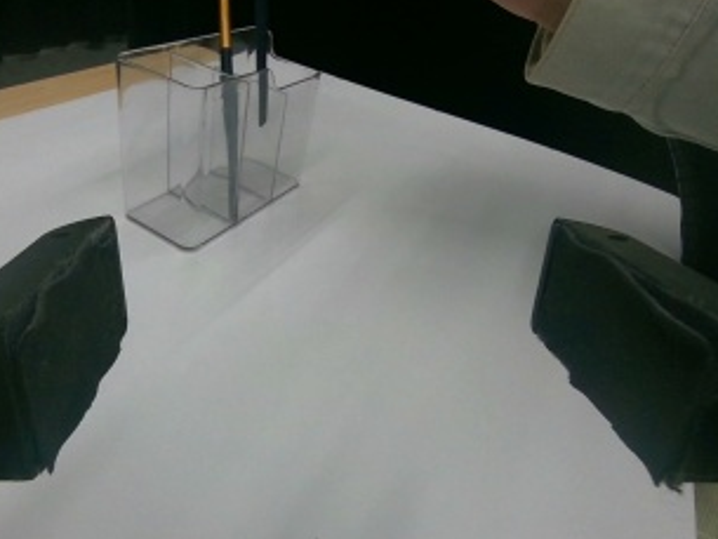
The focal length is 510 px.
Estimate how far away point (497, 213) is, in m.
0.404
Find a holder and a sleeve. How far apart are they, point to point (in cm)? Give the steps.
Holder: pixel (215, 125), depth: about 27.2 cm
Sleeve: pixel (669, 52), depth: about 26.1 cm
Gap across the image: about 23.8 cm
Depth gap = 27.2 - 26.1 = 1.1 cm
Distance = sqrt(gap across the image^2 + depth gap^2) = sqrt(23.8^2 + 1.1^2) = 23.8 cm
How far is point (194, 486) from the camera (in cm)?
19.9
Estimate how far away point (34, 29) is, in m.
2.242
